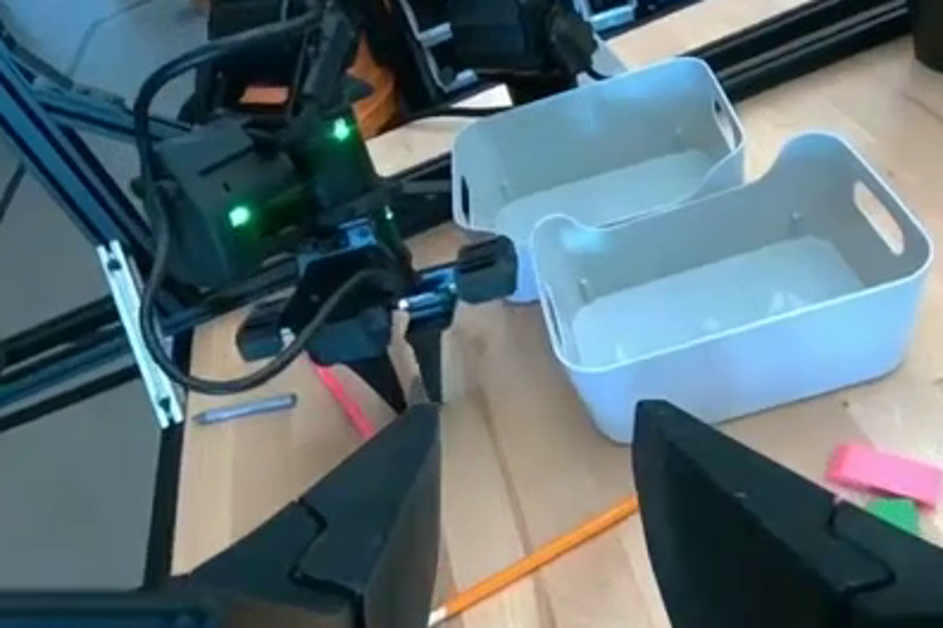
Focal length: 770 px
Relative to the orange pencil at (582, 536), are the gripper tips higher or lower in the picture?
higher
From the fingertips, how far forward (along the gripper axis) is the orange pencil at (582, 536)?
249 mm
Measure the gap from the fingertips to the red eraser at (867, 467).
346 mm
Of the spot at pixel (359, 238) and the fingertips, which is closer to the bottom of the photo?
the fingertips
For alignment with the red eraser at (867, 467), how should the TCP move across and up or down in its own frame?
195 mm right, 159 mm down
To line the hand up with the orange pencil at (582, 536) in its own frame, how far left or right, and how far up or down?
55 mm right, 209 mm down
